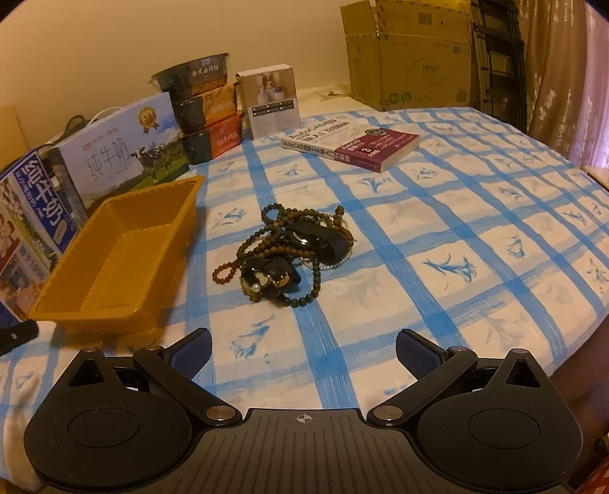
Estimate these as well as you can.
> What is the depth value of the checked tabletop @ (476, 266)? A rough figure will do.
285 mm
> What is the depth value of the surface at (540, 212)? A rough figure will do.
347 mm
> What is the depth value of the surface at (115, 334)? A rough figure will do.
273 mm
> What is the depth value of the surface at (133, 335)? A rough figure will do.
270 mm
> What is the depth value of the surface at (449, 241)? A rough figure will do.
322 mm
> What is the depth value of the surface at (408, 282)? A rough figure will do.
285 mm
